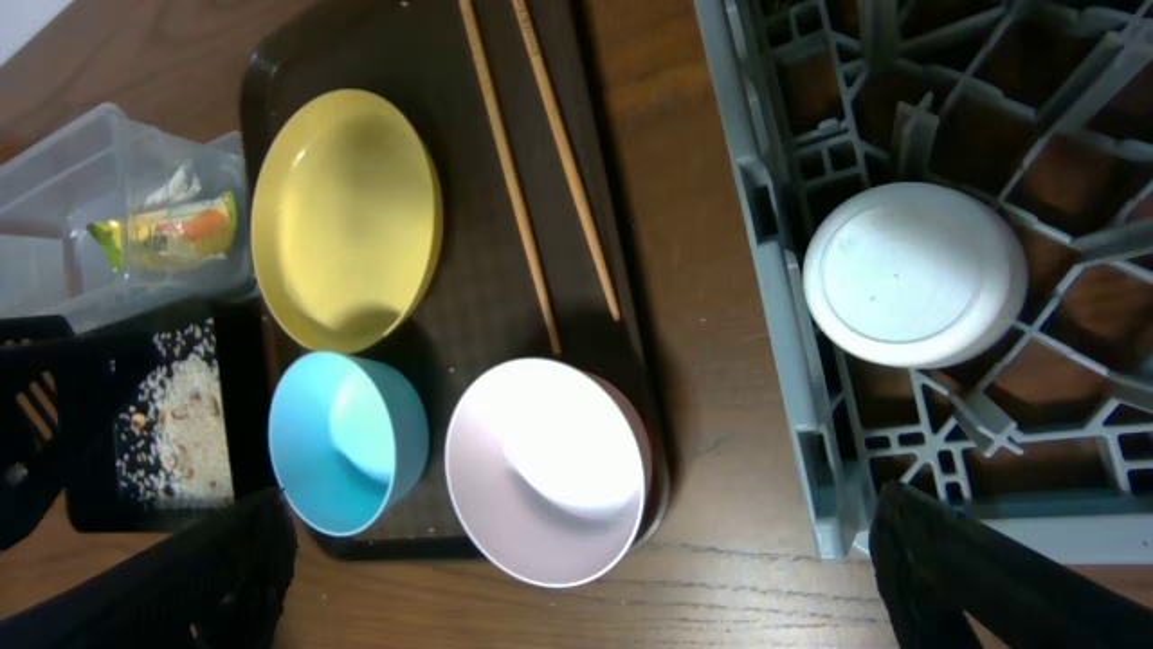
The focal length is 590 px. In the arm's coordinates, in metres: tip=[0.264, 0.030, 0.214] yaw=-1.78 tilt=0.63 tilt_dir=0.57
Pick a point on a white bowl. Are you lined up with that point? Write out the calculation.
White bowl: pixel (914, 258)
Where the gripper would land if it went straight down: (778, 394)
Error right in the image ≈ 0.055 m
Error up in the image ≈ 0.056 m
Image right, in the arm's axes = (cos(yaw), sin(yaw)) = (cos(-1.78), sin(-1.78)) = (-0.208, -0.978)
Image up, in the arm's axes = (-sin(yaw), cos(yaw)) = (0.978, -0.208)
Move = error right · image right + error up · image up = 0.055 · (-0.208, -0.978) + 0.056 · (0.978, -0.208) = (0.043, -0.065) m
Goal = tip + move = (0.264, 0.030) + (0.043, -0.065) = (0.307, -0.035) m
Length of the move = √(0.043² + (-0.065)²) = 0.078 m
Lined up (within 0.02 m)? 0.078 ≥ 0.02, so no
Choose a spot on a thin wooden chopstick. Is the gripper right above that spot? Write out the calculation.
Thin wooden chopstick: pixel (526, 242)
Where the gripper would land if it went straight down: (778, 394)
Error right in the image ≈ -0.145 m
Error up in the image ≈ 0.084 m
Image right, in the arm's axes = (cos(yaw), sin(yaw)) = (cos(-1.78), sin(-1.78)) = (-0.208, -0.978)
Image up, in the arm's axes = (-sin(yaw), cos(yaw)) = (0.978, -0.208)
Move = error right · image right + error up · image up = -0.145 · (-0.208, -0.978) + 0.084 · (0.978, -0.208) = (0.112, 0.124) m
Goal = tip + move = (0.264, 0.030) + (0.112, 0.124) = (0.376, 0.154) m
Length of the move = √(0.112² + 0.124²) = 0.167 m
Lined up (within 0.02 m)? 0.167 ≥ 0.02, so no
